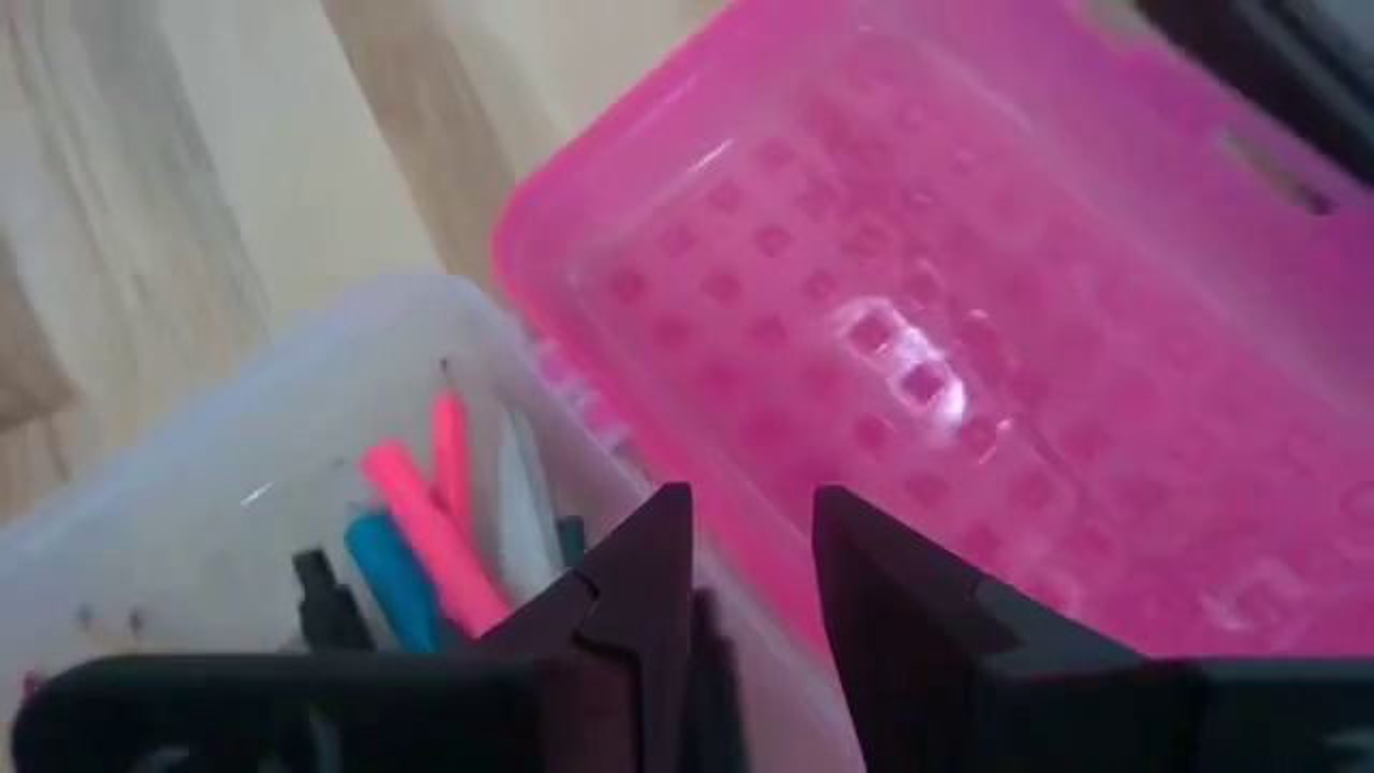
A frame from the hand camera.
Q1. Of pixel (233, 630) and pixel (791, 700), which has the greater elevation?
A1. Pixel (791, 700) is higher.

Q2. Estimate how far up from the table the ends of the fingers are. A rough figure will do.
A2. The drop is 2 in.

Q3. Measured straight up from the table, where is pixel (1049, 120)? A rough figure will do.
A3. Its height is 1 in.

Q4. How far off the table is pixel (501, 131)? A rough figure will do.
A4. Its height is 0 in.

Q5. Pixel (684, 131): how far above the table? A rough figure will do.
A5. Its height is 1 in.

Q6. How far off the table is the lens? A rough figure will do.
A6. The camera is at 7 in.

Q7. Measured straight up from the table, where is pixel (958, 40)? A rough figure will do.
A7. Its height is 1 in.

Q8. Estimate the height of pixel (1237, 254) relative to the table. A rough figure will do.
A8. It's 1 in up.

